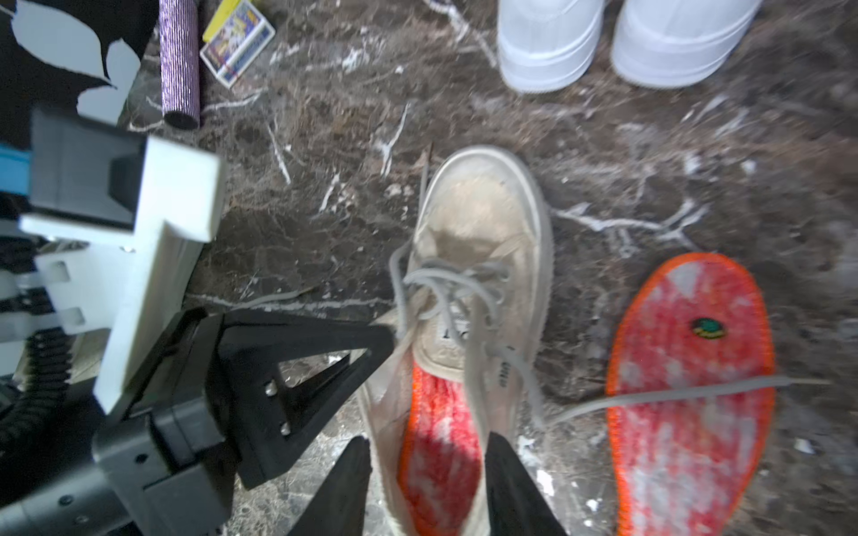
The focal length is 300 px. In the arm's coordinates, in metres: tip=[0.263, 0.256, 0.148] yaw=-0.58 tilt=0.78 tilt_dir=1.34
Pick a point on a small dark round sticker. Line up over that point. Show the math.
Small dark round sticker: at (707, 328)
Spot straight below the gripper: (464, 415)
Error right in the image ≈ 0.135 m
Error up in the image ≈ 0.042 m
Image right, in the arm's axes = (cos(yaw), sin(yaw)) = (cos(-0.58), sin(-0.58)) = (0.836, -0.548)
Image up, in the arm's axes = (-sin(yaw), cos(yaw)) = (0.548, 0.836)
Move = error right * image right + error up * image up = 0.135 * (0.836, -0.548) + 0.042 * (0.548, 0.836) = (0.136, -0.039) m
Goal = tip + move = (0.263, 0.256) + (0.136, -0.039) = (0.399, 0.217) m
Distance to move = sqrt(0.136^2 + (-0.039)^2) = 0.141 m
Lined up before the move (within 0.02 m)? 0.141 >= 0.02, so no
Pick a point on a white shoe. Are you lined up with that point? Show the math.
White shoe: at (475, 285)
Spot straight below the gripper: (464, 415)
Error right in the image ≈ 0.008 m
Error up in the image ≈ 0.060 m
Image right, in the arm's axes = (cos(yaw), sin(yaw)) = (cos(-0.58), sin(-0.58)) = (0.836, -0.548)
Image up, in the arm's axes = (-sin(yaw), cos(yaw)) = (0.548, 0.836)
Move = error right * image right + error up * image up = 0.008 * (0.836, -0.548) + 0.060 * (0.548, 0.836) = (0.040, 0.046) m
Goal = tip + move = (0.263, 0.256) + (0.040, 0.046) = (0.303, 0.302) m
Distance to move = sqrt(0.040^2 + 0.046^2) = 0.061 m
Lined up (within 0.02 m)? 0.061 >= 0.02, so no
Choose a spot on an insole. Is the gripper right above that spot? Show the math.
Insole: at (442, 456)
Spot straight below the gripper: (464, 415)
Error right in the image ≈ -0.022 m
Error up in the image ≈ -0.029 m
Image right, in the arm's axes = (cos(yaw), sin(yaw)) = (cos(-0.58), sin(-0.58)) = (0.836, -0.548)
Image up, in the arm's axes = (-sin(yaw), cos(yaw)) = (0.548, 0.836)
Move = error right * image right + error up * image up = -0.022 * (0.836, -0.548) + (-0.029) * (0.548, 0.836) = (-0.034, -0.012) m
Goal = tip + move = (0.263, 0.256) + (-0.034, -0.012) = (0.229, 0.244) m
Distance to move = sqrt((-0.034)^2 + (-0.012)^2) = 0.036 m
Lined up (within 0.02 m)? 0.036 >= 0.02, so no
